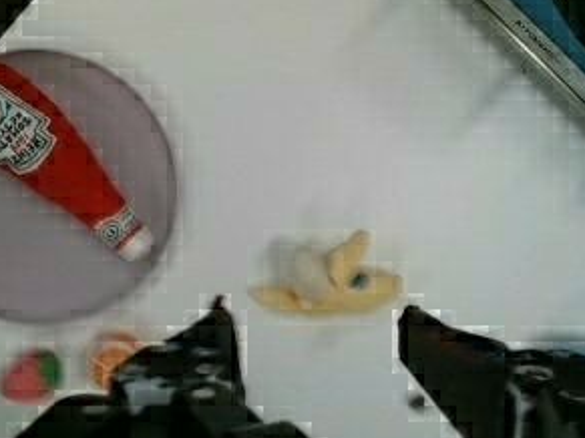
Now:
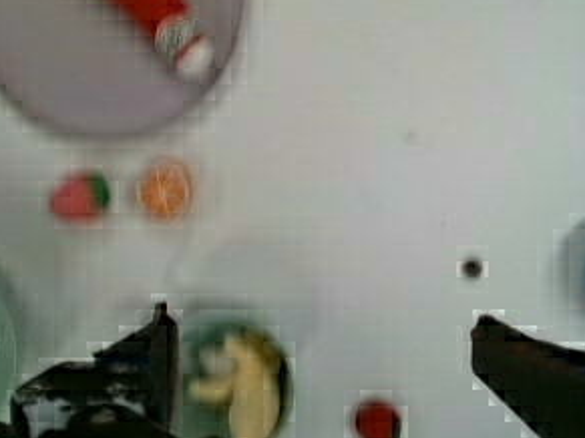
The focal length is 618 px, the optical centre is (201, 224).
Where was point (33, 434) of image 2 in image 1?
on the gripper
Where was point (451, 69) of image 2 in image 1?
out of view
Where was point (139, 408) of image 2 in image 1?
on the gripper
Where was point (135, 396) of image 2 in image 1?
on the gripper
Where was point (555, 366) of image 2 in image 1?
on the gripper
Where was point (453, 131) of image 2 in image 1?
out of view
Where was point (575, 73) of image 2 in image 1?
out of view
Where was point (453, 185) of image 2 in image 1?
out of view
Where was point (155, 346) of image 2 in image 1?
on the gripper
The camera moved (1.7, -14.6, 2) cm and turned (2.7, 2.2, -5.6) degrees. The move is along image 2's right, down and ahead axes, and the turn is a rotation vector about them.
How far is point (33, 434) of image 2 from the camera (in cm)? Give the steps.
Same point in image 1: it moves with the camera, so can't triangulate
Depth ≈ 10.4 cm
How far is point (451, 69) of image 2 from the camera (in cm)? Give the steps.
Same point in image 1: out of view, so can't triangulate
Depth ≈ 58.4 cm
